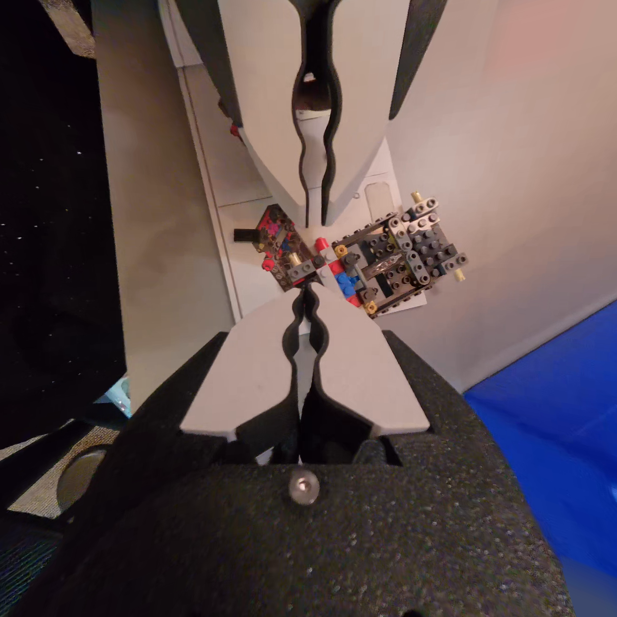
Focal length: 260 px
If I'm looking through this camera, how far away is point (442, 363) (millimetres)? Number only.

178

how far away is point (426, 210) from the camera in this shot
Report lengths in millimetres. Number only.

167

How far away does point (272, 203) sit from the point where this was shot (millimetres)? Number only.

171

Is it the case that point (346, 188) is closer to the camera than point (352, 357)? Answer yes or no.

No

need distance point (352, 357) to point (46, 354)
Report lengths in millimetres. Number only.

252

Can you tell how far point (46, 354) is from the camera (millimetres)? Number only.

204

